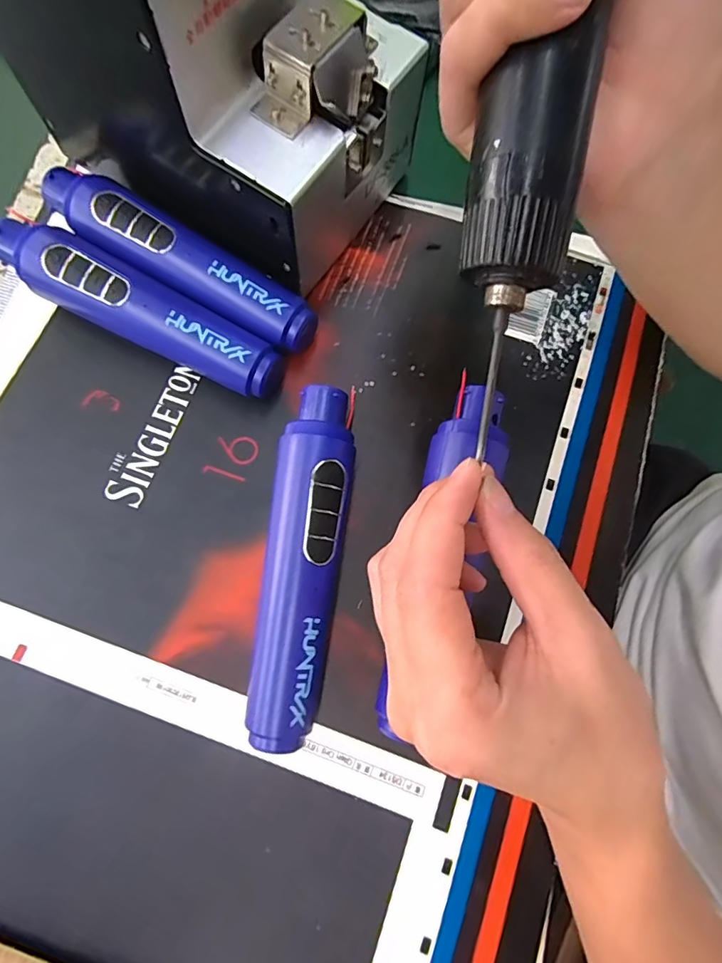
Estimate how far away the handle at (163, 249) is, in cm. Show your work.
Edge pixels: (44, 176), (313, 338)
Actual size: about 18.3 cm
Size in the image = sqrt((313 - 44)^2 + (338 - 176)^2) = 314 px
Focal length: about 480 px
Distance = focal length * actual size / size in the image = 480 * 18.3 / 314 = 28.0 cm
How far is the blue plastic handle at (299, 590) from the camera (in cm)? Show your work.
Edge pixels: (325, 386), (276, 753)
Actual size: about 18.8 cm
Size in the image = sqrt((325 - 276)^2 + (753 - 386)^2) = 370 px
Distance = focal length * actual size / size in the image = 480 * 18.8 / 370 = 24.4 cm
